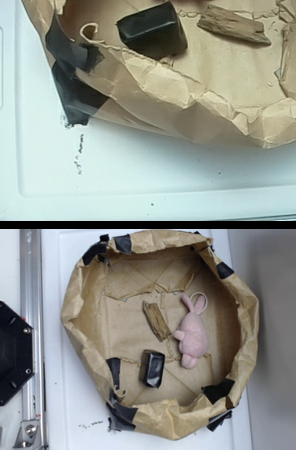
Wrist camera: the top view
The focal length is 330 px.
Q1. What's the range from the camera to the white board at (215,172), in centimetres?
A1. roughly 29.2cm

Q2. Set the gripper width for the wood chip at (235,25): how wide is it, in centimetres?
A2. roughly 2.5cm

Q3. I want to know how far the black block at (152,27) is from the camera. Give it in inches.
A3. roughly 10.0in

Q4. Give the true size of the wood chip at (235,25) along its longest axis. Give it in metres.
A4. roughly 0.063m

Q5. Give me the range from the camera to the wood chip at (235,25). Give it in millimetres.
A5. roughly 300mm

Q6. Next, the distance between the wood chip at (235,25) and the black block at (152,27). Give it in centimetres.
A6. roughly 8.8cm

